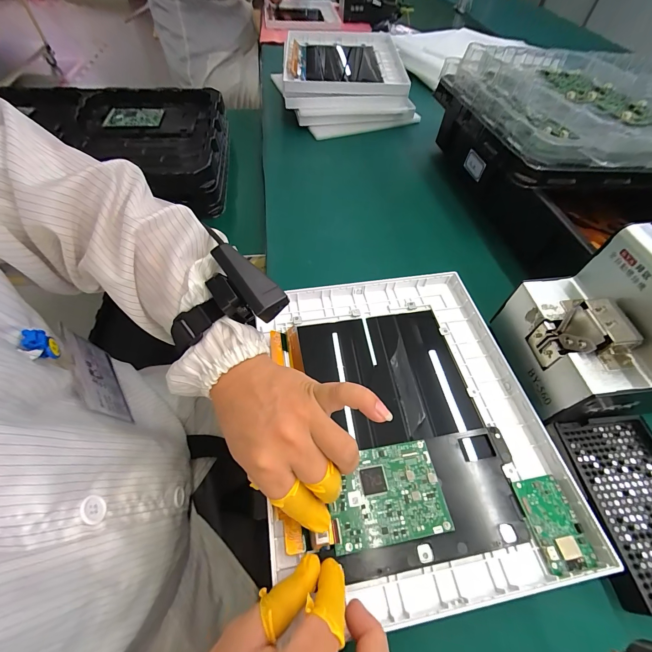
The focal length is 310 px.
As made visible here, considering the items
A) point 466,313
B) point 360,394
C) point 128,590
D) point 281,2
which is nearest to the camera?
point 360,394

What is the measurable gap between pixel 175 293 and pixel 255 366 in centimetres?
8.6

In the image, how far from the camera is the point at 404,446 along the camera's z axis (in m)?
0.274

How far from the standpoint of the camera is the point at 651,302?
25.5 centimetres

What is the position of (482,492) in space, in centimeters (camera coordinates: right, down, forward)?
(13.3, 14.1, 26.2)

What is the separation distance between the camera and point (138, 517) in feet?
0.840

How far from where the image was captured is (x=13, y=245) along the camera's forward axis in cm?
22.0

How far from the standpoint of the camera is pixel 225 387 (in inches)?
9.16

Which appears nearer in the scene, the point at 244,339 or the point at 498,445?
the point at 244,339

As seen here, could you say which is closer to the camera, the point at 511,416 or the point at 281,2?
the point at 511,416

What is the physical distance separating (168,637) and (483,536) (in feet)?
1.115

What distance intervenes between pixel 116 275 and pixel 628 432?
0.480 metres

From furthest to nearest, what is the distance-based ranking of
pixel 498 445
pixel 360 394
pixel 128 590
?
pixel 498 445 → pixel 128 590 → pixel 360 394

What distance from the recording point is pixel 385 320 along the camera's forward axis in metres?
1.103

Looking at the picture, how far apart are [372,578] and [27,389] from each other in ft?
0.917

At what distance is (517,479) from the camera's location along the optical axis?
10.62 inches

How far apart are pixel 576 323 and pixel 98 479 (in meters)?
0.411

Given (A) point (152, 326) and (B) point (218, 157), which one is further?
(B) point (218, 157)

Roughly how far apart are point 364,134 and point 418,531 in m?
0.753

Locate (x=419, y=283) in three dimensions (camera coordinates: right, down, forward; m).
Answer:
(0.119, -0.054, 0.395)

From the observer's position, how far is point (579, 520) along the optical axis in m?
0.250

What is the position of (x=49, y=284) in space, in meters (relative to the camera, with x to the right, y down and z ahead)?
(-0.234, -0.035, 0.262)

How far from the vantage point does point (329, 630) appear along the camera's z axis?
0.173 meters
